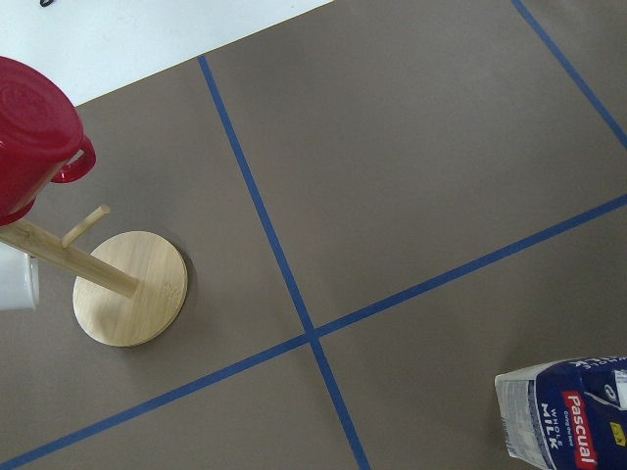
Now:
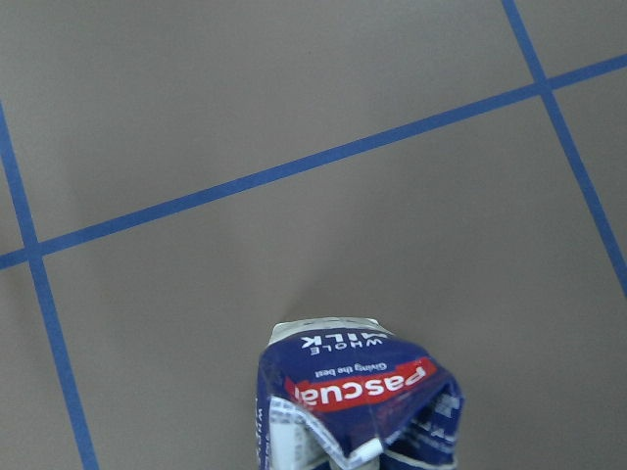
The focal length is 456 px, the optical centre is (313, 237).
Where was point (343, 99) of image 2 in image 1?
[511, 209]
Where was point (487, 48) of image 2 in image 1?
[608, 163]
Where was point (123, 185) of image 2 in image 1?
[367, 284]
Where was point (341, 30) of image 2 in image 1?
[500, 164]
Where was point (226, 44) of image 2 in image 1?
[422, 182]
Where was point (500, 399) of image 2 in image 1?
out of view
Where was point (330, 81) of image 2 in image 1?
[499, 199]
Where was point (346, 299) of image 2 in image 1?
[544, 353]
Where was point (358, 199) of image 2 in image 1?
[537, 278]
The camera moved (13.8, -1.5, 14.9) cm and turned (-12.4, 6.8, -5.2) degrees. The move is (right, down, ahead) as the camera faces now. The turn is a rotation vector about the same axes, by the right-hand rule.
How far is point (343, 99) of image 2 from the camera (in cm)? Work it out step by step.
Match in image 1: (511, 209)
Lens distortion: small
With the camera's turn undone = (511, 209) rotated by (12.4, -6.8, 5.2) degrees = (461, 126)
Disparity in x = 461 - 343 = 118 px
Pixels from centre = 461 - 313 = 148 px
Depth = (focal length * move right - pixels from centre * move ahead) / disparity = (456 * 13.8 - 148 * 14.9) / 118 = (6292.8 - 2205.2) / 118 = 4087.6 / 118 = 34.6 cm
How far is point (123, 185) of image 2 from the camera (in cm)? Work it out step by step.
Match in image 1: (367, 284)
Lens distortion: small
With the camera's turn undone = (367, 284) rotated by (12.4, -6.8, 5.2) degrees = (313, 187)
Disparity in x = 313 - 123 = 190 px
Pixels from centre = 313 - 313 = 0 px
Depth = (focal length * move right - pixels from centre * move ahead) / disparity = (456 * 13.8 - 0 * 14.9) / 190 = (6292.8 - 0) / 190 = 6292.8 / 190 = 33.1 cm
